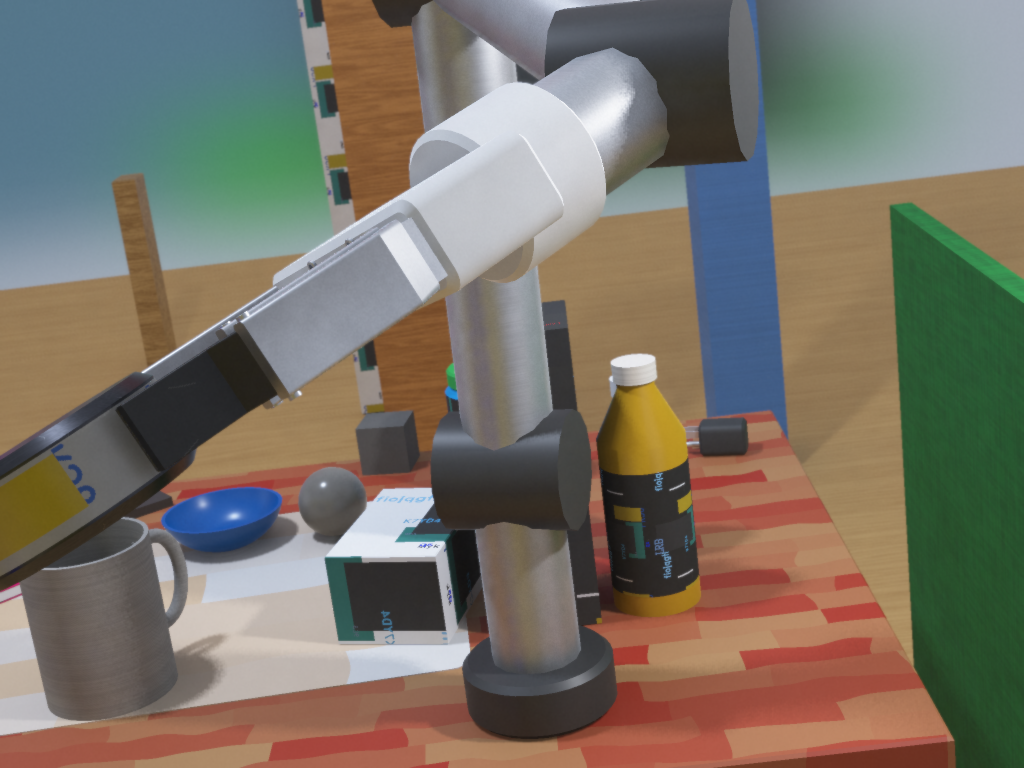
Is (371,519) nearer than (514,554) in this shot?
No

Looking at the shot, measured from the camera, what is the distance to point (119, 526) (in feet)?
3.513

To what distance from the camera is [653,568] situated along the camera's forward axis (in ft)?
3.474

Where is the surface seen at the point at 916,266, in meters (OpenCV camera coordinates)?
(0.350, -0.102, 1.343)

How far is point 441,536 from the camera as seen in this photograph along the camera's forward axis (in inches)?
42.42

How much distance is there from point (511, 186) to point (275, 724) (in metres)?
0.547

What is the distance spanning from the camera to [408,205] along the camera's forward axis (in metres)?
0.527

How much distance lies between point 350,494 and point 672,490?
1.056 feet

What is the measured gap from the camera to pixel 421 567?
1.052 metres

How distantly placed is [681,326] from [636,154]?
3.572 metres

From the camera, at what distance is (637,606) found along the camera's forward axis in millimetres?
1072

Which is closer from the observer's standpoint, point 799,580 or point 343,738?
point 343,738

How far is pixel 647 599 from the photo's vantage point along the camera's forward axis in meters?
1.067

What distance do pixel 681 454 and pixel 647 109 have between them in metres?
0.450

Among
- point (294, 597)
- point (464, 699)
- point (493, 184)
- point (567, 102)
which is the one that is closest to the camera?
point (493, 184)

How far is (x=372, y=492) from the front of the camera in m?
1.378

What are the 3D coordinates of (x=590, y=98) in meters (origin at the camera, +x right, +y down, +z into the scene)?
(0.031, -0.114, 0.620)
